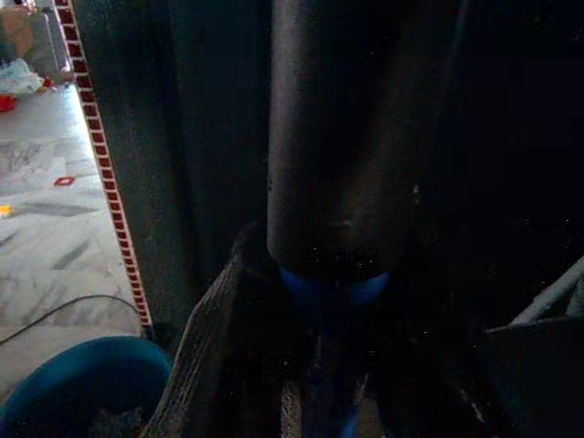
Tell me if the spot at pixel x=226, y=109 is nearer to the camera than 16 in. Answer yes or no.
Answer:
no
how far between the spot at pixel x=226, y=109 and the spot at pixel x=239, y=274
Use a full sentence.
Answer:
The distance separating the spot at pixel x=226, y=109 and the spot at pixel x=239, y=274 is roughly 19.8 in.
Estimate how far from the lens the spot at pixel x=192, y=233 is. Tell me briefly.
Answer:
The depth of the spot at pixel x=192, y=233 is 26.0 in.
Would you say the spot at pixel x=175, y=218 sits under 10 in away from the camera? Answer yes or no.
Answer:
no
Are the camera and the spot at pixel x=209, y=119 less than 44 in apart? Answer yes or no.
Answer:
yes
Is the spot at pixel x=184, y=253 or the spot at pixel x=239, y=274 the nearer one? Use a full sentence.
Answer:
In the depth comparison of the spot at pixel x=184, y=253 and the spot at pixel x=239, y=274, the closer one is the spot at pixel x=239, y=274.
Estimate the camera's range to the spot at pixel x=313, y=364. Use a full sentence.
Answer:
The photo places the spot at pixel x=313, y=364 at a depth of 2.7 in.
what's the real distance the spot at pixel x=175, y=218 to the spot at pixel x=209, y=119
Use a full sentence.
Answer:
A string stretched from the spot at pixel x=175, y=218 to the spot at pixel x=209, y=119 would measure 7.8 in.
